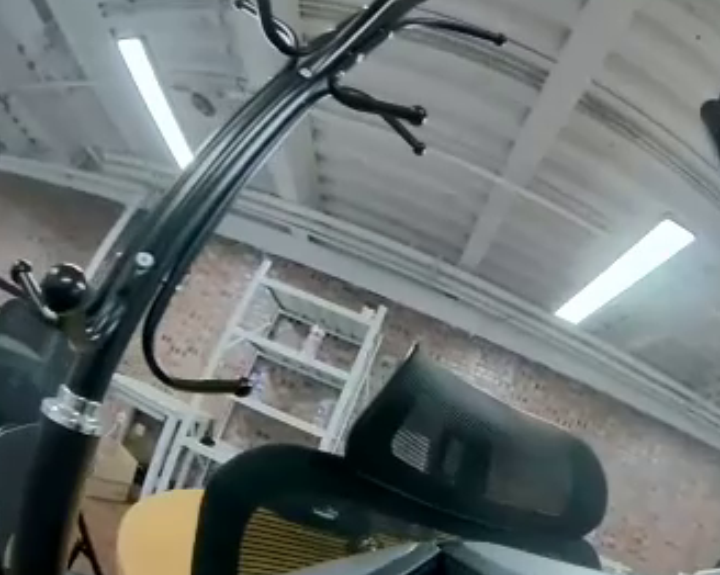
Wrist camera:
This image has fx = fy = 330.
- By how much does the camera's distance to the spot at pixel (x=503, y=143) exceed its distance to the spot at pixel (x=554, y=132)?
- About 50cm
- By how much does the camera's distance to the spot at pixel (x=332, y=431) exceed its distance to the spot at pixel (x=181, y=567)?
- About 166cm
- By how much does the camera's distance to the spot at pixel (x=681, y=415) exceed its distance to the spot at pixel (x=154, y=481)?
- About 39cm
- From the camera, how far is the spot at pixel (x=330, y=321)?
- About 280cm
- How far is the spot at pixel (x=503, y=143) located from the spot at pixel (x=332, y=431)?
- About 218cm
